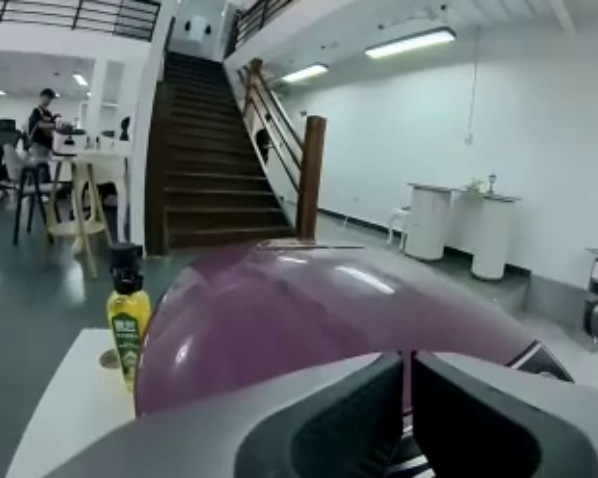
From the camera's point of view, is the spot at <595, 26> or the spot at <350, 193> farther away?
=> The spot at <350, 193>
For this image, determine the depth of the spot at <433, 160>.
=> 9.7 ft
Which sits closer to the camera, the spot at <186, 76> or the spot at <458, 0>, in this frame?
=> The spot at <458, 0>
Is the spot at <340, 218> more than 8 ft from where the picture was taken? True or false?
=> True
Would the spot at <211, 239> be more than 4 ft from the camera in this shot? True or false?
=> True
